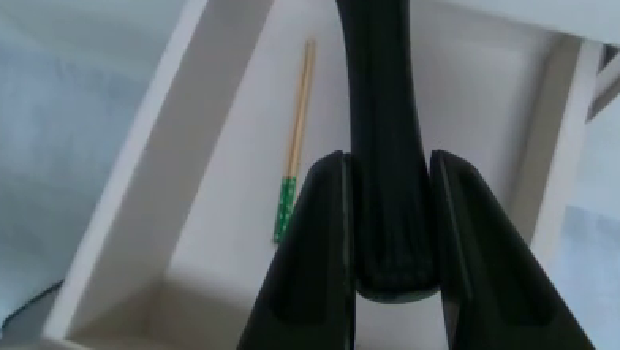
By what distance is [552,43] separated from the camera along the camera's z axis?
1.710 ft

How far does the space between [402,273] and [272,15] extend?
53.5 cm

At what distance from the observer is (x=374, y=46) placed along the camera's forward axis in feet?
0.449

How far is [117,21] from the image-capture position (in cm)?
66.0

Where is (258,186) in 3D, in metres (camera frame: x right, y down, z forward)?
(-0.054, 0.012, 0.564)

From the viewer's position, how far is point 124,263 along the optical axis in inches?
18.50

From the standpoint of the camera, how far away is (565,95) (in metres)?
0.419

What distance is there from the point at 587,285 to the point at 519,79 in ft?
1.567

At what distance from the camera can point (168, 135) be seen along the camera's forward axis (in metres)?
0.474

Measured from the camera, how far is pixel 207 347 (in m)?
0.528

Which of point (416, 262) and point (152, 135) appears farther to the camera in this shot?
point (152, 135)

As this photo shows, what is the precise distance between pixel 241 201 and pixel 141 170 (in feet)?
0.445

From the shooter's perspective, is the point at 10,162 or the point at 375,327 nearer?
the point at 375,327

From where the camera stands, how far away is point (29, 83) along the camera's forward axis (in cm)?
107.4

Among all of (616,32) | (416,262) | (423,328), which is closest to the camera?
(416,262)

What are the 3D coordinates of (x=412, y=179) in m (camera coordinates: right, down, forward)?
(0.025, 0.001, 0.125)

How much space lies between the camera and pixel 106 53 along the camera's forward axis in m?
0.803

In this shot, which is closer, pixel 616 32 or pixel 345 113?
pixel 616 32

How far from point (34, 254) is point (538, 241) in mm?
923

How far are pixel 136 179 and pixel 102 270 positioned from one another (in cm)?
7.8

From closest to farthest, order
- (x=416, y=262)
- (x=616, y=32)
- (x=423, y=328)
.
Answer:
(x=416, y=262) → (x=616, y=32) → (x=423, y=328)

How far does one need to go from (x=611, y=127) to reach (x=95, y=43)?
0.685 metres

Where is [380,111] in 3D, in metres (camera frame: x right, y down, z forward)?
(0.018, -0.016, 0.131)
